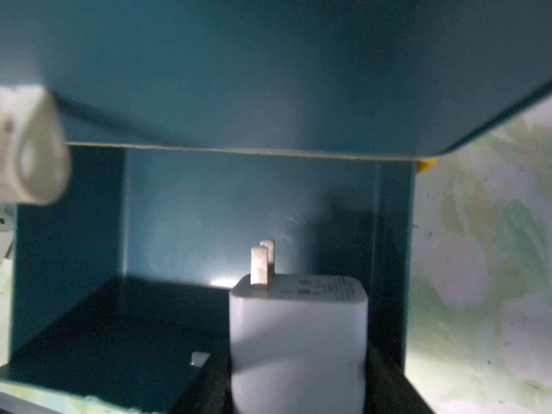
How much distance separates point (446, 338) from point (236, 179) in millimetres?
155

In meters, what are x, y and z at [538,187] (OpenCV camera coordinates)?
(0.145, -0.010, 0.119)

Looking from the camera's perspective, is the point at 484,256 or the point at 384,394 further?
the point at 484,256

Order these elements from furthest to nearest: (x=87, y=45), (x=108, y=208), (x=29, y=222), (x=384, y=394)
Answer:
(x=108, y=208) → (x=29, y=222) → (x=384, y=394) → (x=87, y=45)

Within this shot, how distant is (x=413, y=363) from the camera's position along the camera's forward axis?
0.131 meters

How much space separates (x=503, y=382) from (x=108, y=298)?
245 mm

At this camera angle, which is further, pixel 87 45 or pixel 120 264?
pixel 120 264

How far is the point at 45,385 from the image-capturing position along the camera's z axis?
11.1cm

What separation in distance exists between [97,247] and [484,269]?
0.763 feet

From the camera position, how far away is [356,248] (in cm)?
13.9

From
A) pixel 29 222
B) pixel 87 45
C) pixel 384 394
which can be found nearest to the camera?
pixel 87 45

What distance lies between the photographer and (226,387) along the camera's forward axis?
0.076m

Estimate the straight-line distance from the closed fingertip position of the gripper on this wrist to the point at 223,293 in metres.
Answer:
0.074

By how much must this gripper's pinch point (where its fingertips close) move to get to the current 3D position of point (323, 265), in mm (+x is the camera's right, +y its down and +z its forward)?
(24, -19, 49)

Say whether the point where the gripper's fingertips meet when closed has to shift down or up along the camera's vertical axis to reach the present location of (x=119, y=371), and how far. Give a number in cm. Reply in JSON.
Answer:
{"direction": "down", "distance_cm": 2.5}

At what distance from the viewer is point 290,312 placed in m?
0.074

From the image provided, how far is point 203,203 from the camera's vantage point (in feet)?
0.525

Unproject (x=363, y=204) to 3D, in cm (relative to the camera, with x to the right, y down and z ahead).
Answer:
(5.4, -0.1, 13.9)

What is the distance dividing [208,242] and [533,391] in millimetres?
204

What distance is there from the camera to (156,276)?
16.6 centimetres

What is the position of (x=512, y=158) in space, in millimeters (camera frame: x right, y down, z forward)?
(133, -26, 123)

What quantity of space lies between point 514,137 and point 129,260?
0.251m

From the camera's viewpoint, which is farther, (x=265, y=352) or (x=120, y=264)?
(x=120, y=264)

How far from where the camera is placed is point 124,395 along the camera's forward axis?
4.23 inches

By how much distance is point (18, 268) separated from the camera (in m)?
0.117

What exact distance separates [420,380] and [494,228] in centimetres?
9.3

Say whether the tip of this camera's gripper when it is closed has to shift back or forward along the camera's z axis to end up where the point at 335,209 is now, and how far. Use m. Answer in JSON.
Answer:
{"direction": "forward", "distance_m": 0.049}
